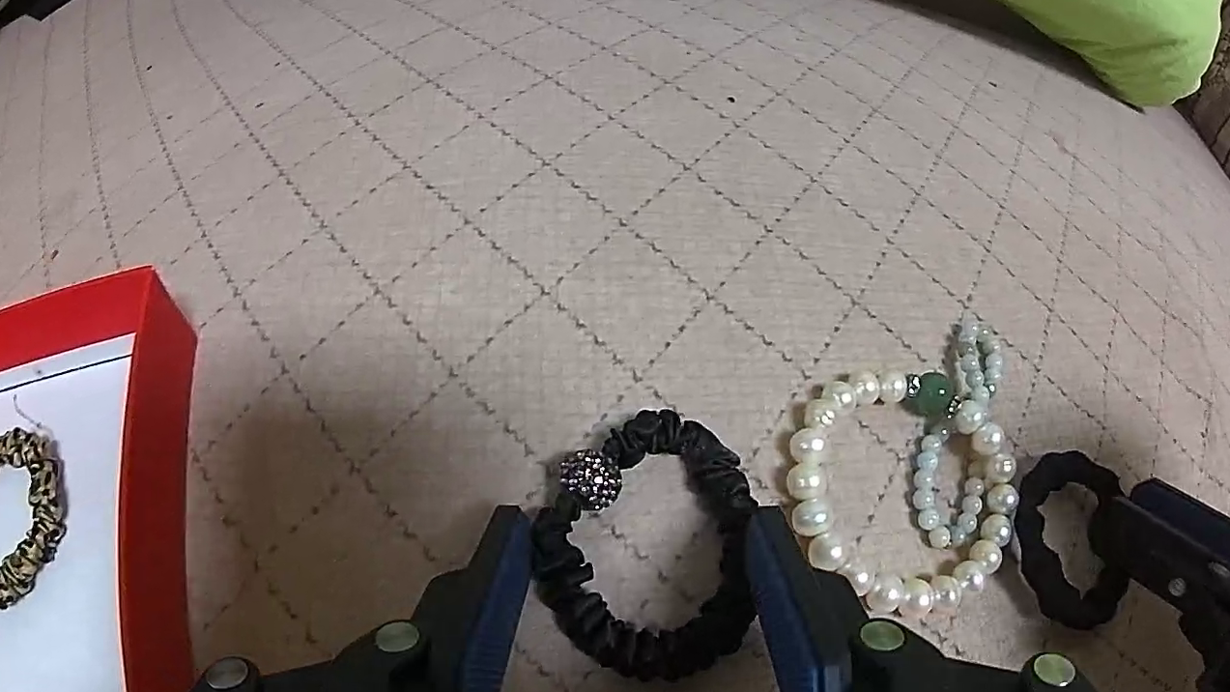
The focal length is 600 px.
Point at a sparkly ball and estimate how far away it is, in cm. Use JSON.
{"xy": [589, 475], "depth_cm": 12.8}
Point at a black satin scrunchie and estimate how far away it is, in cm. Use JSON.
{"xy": [633, 650], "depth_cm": 11.2}
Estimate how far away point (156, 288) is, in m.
0.111
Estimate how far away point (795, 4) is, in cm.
28.5
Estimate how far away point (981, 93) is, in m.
0.267
